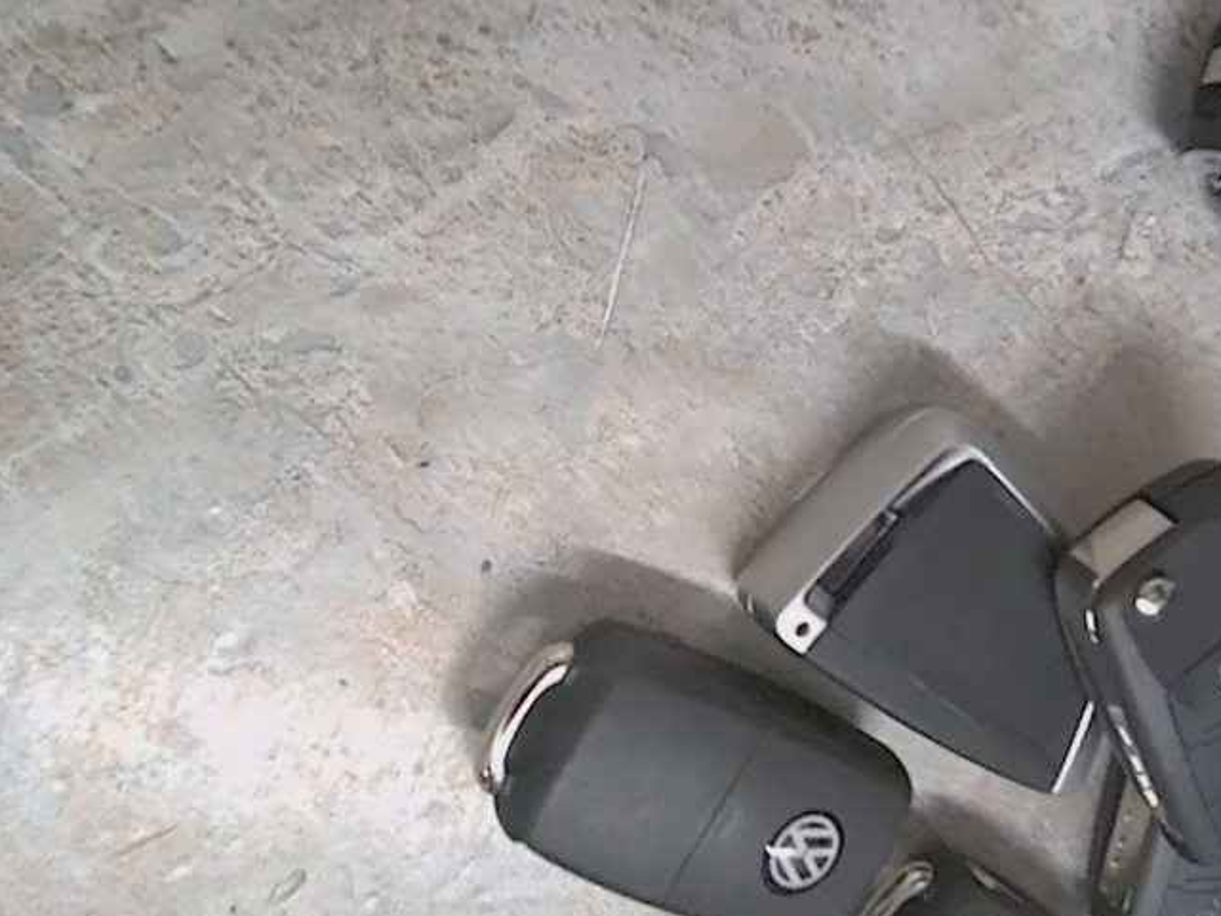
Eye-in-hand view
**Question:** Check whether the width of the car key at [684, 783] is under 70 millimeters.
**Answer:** yes

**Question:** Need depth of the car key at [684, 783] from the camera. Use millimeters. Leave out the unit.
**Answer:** 176

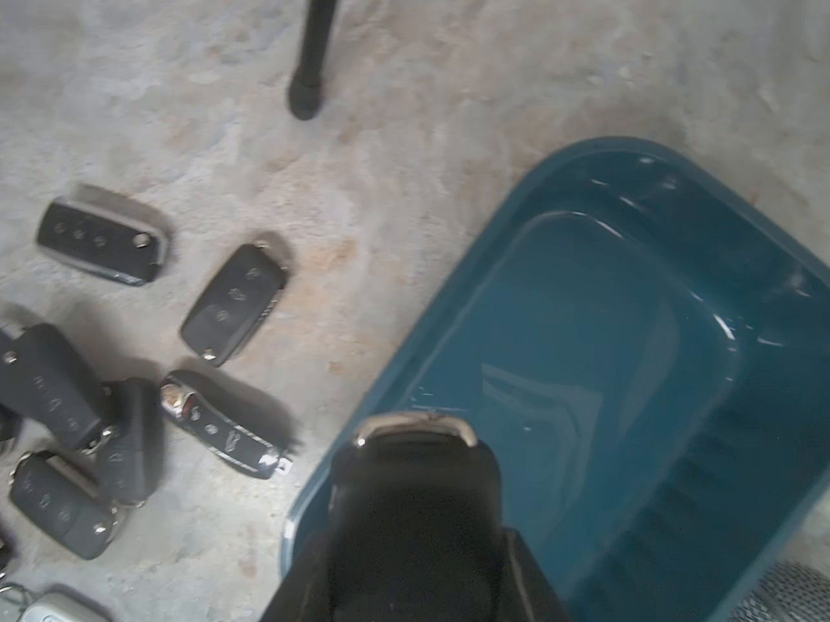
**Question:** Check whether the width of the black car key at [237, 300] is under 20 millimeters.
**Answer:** no

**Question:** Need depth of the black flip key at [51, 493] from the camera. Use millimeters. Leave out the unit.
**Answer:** 256

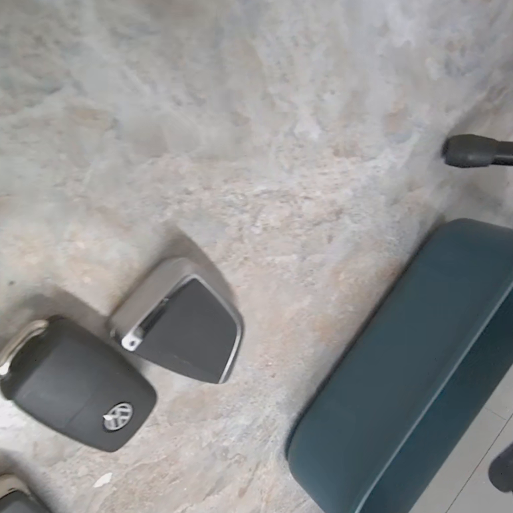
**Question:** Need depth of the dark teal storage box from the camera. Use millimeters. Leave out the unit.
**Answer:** 277

